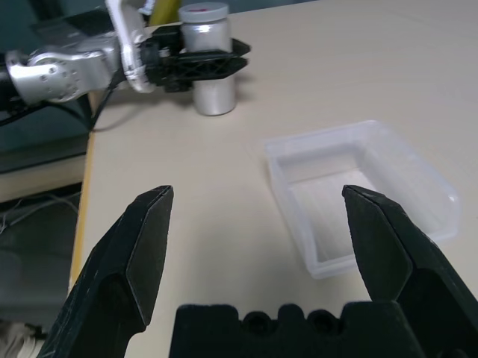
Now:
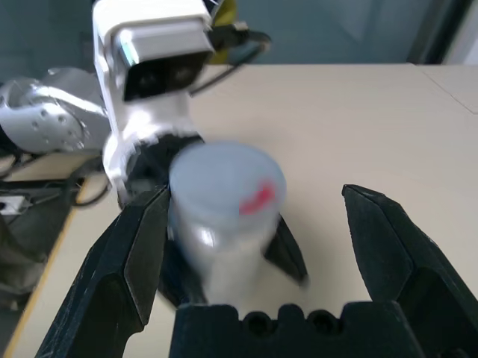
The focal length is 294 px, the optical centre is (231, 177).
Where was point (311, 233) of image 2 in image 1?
[303, 101]
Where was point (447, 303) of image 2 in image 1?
on the gripper
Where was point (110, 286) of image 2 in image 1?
on the gripper
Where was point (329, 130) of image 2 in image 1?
[295, 45]
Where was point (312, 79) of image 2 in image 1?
[269, 20]
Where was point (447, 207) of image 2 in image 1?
[403, 69]
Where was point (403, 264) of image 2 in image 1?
on the gripper
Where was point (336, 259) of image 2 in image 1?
[329, 110]
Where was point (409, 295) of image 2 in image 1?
on the gripper
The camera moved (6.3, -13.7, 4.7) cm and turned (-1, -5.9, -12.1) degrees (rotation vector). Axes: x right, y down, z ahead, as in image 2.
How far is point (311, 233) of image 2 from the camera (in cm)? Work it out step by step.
Same point in image 1: (303, 101)
Lens distortion: small
Without the rotation = (303, 101) rotated by (1, 5.9, 12.1) degrees = (352, 114)
Parallax in y = 114 - 233 = -119 px
Pixels from centre = 114 - 177 = -63 px
Depth = (focal length * move down - pixels from centre * move ahead) / parallax = (294 * (-13.7) - (-63) * 4.7) / (-119) = (-4027.8 - (-296.1)) / (-119) = -3731.7 / (-119) = 31.4 cm
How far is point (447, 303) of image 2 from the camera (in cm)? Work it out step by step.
Same point in image 1: it moves with the camera, so can't triangulate
Depth: about 6.8 cm
